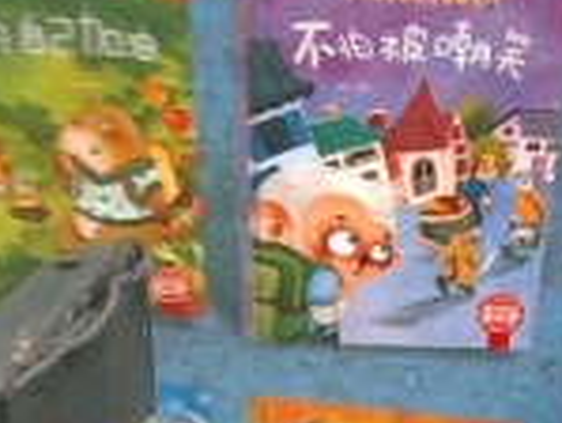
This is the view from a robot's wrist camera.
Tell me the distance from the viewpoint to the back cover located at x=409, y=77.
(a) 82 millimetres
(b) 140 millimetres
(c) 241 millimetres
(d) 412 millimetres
a
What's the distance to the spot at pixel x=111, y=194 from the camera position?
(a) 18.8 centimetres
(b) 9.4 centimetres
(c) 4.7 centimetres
b
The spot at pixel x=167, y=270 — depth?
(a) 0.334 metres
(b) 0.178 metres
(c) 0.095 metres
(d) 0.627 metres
c
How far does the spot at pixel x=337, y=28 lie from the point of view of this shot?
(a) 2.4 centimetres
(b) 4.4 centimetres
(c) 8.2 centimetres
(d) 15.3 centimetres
c
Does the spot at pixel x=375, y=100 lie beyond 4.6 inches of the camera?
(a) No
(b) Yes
a
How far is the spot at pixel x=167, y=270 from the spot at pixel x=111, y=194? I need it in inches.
0.4 inches
